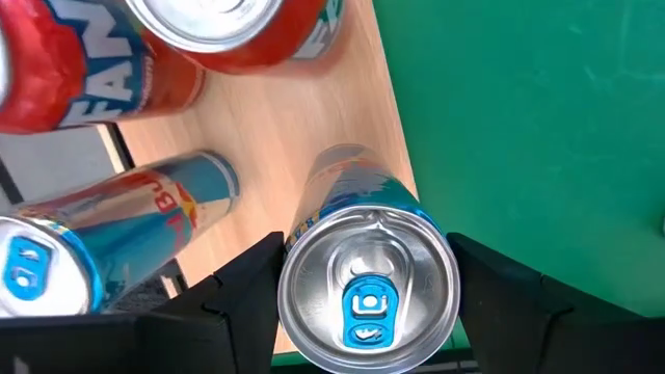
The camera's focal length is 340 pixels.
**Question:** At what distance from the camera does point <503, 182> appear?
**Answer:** The camera is 0.276 metres from point <503, 182>.

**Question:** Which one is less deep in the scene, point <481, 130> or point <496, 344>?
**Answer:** Point <496, 344> sits closer.

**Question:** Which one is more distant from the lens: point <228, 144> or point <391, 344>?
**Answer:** Point <228, 144>, it's more distant.

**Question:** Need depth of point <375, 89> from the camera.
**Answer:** The depth is 0.232 metres.

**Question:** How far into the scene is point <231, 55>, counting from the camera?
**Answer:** Point <231, 55> sits about 0.106 metres away.

